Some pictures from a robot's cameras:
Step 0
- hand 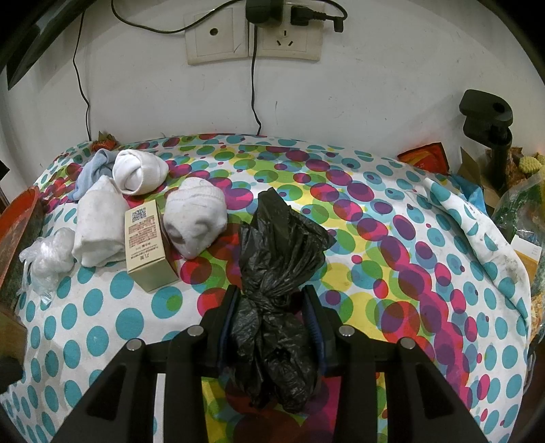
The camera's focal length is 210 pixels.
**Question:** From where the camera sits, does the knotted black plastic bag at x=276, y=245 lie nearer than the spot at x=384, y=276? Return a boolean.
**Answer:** true

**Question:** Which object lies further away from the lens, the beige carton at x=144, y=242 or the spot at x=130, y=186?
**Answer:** the spot at x=130, y=186

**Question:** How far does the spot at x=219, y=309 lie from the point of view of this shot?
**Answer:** 8.9 cm

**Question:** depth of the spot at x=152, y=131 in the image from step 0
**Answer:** 28.8 cm

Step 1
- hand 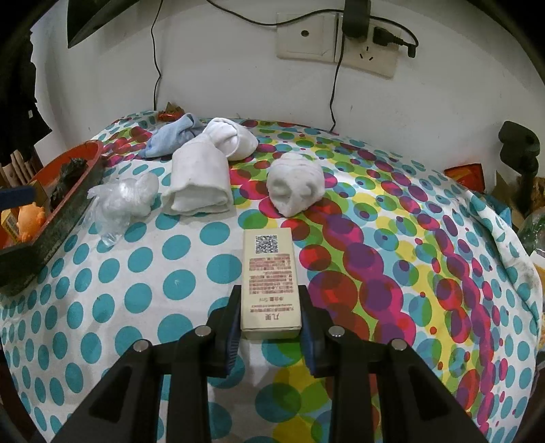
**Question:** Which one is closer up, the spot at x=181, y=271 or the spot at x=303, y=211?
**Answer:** the spot at x=181, y=271

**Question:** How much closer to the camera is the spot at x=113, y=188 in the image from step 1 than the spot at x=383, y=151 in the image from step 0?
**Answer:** 10.5 cm

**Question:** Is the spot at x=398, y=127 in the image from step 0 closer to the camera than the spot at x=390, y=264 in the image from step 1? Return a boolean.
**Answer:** false

